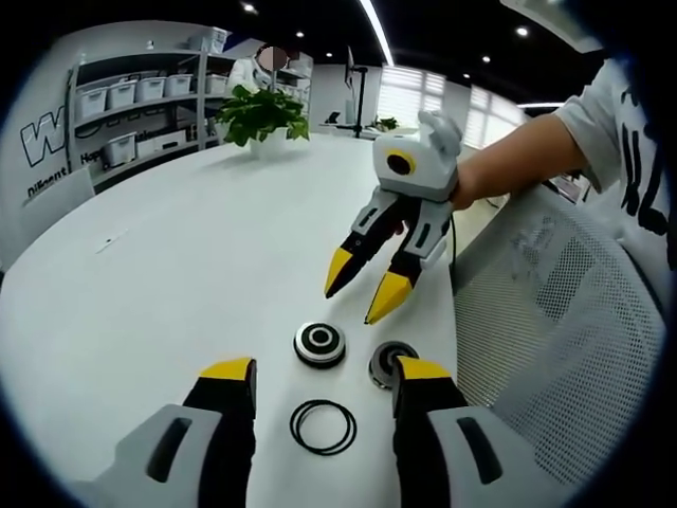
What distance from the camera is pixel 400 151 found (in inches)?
6.60

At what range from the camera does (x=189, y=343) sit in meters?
0.171

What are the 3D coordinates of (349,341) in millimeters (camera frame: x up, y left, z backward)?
(-76, -13, -199)

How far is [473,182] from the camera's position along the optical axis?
21.6cm

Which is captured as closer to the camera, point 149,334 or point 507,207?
point 149,334

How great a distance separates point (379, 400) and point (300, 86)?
476.8 cm

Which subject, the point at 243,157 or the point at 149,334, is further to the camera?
the point at 243,157

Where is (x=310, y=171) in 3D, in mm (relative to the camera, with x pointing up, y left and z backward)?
(265, 75, -646)

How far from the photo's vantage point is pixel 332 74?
3780mm

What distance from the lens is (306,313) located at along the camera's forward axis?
22.0cm

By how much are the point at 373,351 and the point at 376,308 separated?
47 millimetres

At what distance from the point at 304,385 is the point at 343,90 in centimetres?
528.8

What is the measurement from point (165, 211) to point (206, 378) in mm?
475

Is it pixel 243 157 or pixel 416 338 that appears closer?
pixel 416 338

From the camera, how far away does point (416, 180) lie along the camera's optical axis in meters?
0.183

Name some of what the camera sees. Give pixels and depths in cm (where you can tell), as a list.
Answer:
- loose black rubber ring [325, 427]
- green plant [262, 111]: 62.3 cm

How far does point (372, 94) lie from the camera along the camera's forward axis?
410.2 centimetres

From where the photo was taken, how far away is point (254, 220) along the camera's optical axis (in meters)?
0.369
